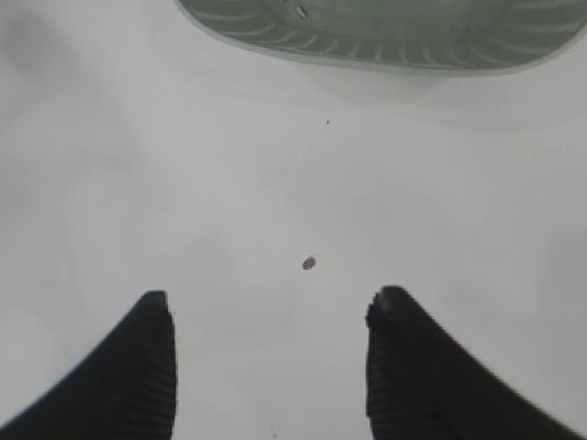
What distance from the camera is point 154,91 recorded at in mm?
315

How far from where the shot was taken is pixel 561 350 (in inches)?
12.27

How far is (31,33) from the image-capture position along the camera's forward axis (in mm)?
317

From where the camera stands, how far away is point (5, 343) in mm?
351

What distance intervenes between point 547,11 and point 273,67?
124 mm

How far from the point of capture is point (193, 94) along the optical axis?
312mm

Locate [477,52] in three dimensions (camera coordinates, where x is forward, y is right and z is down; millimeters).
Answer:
(261, 75, -69)

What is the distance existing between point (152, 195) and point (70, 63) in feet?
0.260

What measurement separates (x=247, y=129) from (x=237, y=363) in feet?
0.396

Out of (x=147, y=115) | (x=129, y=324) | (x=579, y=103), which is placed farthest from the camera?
(x=147, y=115)

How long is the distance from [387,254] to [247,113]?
0.097 meters

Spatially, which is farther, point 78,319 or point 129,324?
point 78,319

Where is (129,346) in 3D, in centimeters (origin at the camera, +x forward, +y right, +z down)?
(9.5, -2.4, 1.9)

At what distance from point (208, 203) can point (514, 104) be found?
6.03 inches

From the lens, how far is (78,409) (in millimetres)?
80

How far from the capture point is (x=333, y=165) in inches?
12.19

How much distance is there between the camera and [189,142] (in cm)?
31.7

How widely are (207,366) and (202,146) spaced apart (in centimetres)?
11.4

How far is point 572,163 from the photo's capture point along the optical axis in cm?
29.5

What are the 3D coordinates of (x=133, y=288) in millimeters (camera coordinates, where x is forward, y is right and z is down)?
(335, -84, 36)

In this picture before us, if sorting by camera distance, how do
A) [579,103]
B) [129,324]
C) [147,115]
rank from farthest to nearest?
[147,115], [579,103], [129,324]

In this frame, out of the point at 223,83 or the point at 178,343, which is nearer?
the point at 223,83

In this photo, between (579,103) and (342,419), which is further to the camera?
(342,419)
